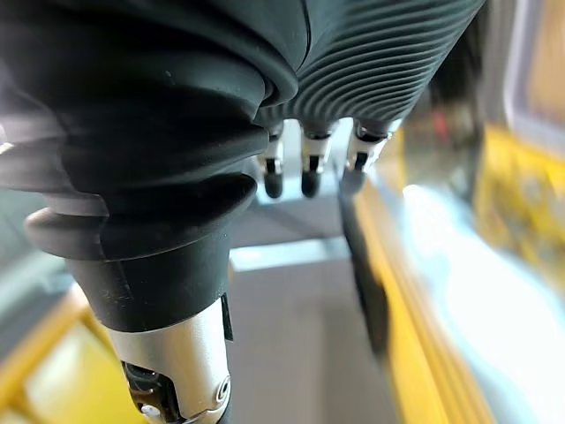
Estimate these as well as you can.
<question>From the camera, how far is pixel column 94, row 200?</question>
<answer>~55 millimeters</answer>
<question>What's the camera depth reading for pixel column 324, row 49?</question>
<answer>~68 millimeters</answer>
<question>Estimate how far pixel column 364, row 103 lies from pixel column 327, row 37 in the physical scene.</question>
<answer>~32 millimeters</answer>
<question>How far does pixel column 327, row 37 lie from the point of view of this shot?</question>
<answer>~65 millimeters</answer>
<question>Depth-wise, which is further back, pixel column 358, row 41 or pixel column 220, row 311?</question>
<answer>Pixel column 220, row 311</answer>
<question>How far away from the viewer does pixel column 357, row 30 sit?</question>
<answer>~63 millimeters</answer>
<question>I want to know how far pixel column 364, row 103 is from the camera.</question>
<answer>~91 millimeters</answer>
